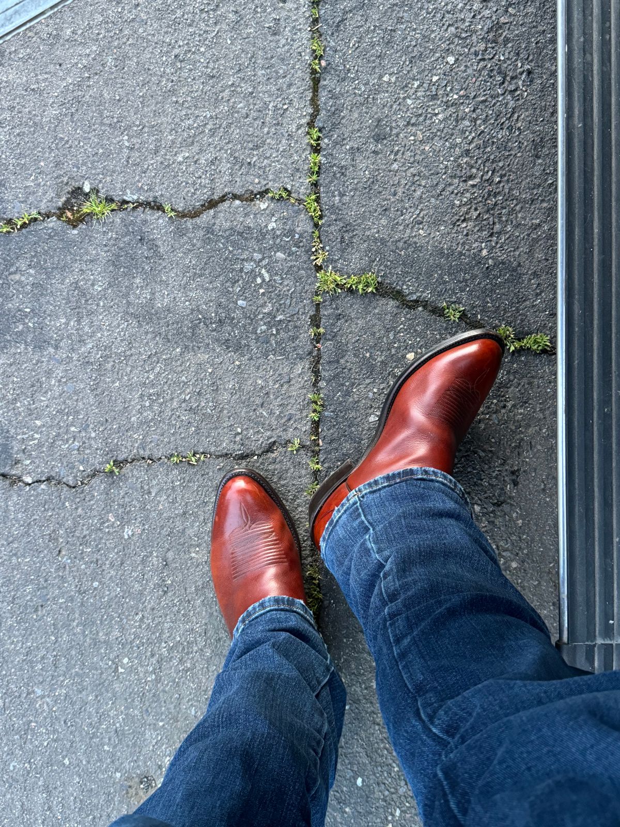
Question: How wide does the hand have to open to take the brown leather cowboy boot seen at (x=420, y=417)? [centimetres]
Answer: 9.2 cm

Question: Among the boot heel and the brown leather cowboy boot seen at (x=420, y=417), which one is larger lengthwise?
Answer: the brown leather cowboy boot

